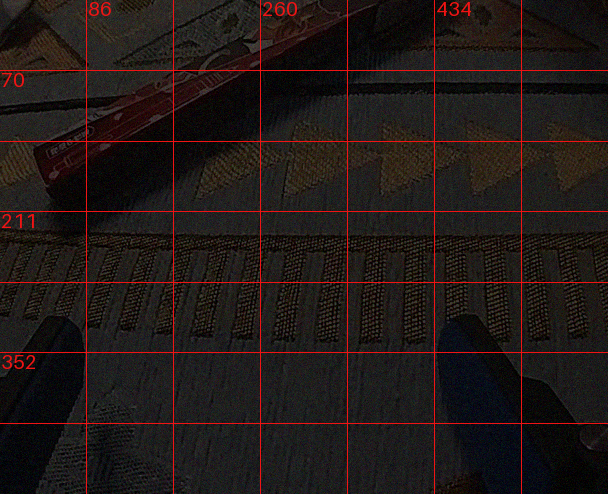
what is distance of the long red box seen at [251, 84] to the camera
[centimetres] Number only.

17.5

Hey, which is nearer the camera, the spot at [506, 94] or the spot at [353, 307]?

spot at [353, 307]

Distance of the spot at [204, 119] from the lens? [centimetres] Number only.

17.3

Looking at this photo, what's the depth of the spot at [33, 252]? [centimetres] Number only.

16.3

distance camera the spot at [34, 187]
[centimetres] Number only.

17.8

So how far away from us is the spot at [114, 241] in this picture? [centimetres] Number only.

16.2

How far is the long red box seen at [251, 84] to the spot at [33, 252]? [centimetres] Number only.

8.9

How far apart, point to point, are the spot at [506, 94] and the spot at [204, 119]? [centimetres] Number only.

10.1

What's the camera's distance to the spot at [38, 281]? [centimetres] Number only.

15.7

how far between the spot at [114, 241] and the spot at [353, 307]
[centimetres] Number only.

7.4

